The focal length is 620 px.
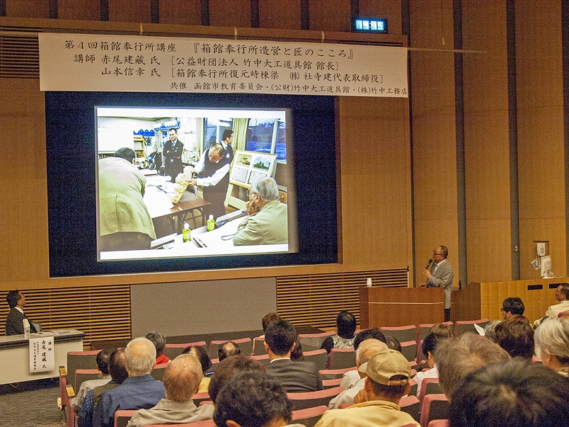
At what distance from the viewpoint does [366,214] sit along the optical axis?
969cm

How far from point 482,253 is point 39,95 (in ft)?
23.3

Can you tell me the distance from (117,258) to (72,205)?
3.07 ft

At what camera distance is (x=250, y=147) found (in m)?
9.21

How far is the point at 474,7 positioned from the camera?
33.4ft

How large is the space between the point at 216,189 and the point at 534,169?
5060mm

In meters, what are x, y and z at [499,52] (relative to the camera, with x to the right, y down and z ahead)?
(3.46, -2.60, 10.11)

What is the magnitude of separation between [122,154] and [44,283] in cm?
201

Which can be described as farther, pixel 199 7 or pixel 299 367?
pixel 199 7

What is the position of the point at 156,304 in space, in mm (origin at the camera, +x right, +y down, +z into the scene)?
(-1801, 1270, 8695)

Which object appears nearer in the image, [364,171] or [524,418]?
[524,418]

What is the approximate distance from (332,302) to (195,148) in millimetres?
3140

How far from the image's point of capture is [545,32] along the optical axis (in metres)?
9.86

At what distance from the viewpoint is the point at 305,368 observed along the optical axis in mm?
3569

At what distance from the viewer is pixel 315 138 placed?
9.63 m

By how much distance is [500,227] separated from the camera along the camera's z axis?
1008 centimetres

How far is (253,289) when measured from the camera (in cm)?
919

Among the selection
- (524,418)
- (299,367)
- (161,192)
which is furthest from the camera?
(161,192)

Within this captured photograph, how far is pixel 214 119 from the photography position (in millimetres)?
8983

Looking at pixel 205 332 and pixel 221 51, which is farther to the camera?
pixel 205 332

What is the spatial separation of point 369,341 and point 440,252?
5.18m

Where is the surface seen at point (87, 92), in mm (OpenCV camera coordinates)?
(-2713, -1666, 8522)

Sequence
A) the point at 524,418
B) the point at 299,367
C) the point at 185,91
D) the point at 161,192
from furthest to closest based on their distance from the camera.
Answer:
the point at 161,192 > the point at 185,91 > the point at 299,367 > the point at 524,418
